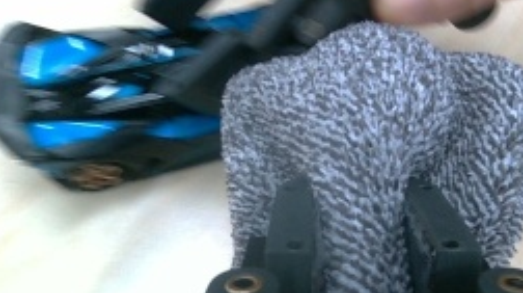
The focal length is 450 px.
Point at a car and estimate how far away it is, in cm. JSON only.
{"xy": [77, 113], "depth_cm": 17.4}
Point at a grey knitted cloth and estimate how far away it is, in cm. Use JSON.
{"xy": [368, 113], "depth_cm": 8.7}
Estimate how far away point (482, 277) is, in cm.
6.4
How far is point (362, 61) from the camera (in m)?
0.094
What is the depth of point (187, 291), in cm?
17.1
